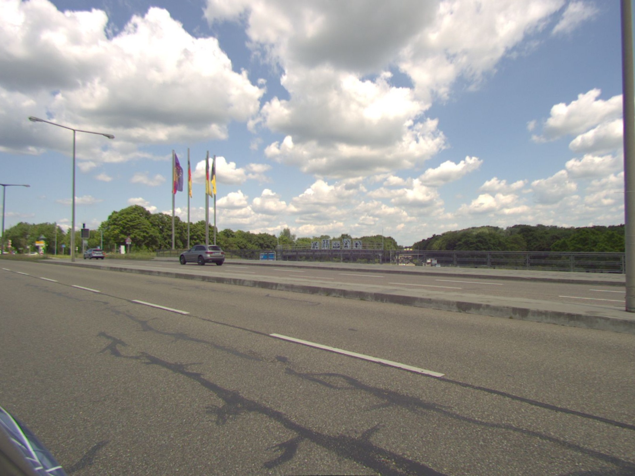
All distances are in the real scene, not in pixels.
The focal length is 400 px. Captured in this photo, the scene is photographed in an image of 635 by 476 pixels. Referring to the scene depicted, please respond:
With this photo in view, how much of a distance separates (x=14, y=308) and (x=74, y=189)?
2520 centimetres

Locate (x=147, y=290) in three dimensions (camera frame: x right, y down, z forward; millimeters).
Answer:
(-5473, 1642, 13070)

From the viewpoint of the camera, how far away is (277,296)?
10.7m

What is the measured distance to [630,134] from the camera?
6.30 m

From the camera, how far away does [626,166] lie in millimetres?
6340

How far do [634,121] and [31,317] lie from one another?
1186 centimetres

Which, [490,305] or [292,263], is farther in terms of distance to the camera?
[292,263]

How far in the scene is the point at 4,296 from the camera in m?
12.4

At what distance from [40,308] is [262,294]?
524 centimetres

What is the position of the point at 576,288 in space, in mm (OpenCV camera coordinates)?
(9174, 1752, 13583)

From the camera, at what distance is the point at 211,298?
1076cm

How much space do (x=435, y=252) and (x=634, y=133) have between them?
2045cm

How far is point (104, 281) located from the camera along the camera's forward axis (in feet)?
54.5

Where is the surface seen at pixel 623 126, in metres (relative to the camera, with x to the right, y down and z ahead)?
(5.13, -1.81, 6.40)

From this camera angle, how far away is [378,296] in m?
9.20

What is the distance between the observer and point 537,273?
20.1m

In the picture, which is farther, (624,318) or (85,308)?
(85,308)

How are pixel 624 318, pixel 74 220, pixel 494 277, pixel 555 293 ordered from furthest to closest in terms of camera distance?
pixel 74 220 → pixel 494 277 → pixel 555 293 → pixel 624 318

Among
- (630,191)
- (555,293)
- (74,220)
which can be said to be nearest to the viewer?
(630,191)

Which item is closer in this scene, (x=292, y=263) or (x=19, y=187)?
(x=292, y=263)

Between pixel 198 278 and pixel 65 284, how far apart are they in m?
5.30

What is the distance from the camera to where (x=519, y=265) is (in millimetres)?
22447

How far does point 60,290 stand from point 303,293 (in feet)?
28.6
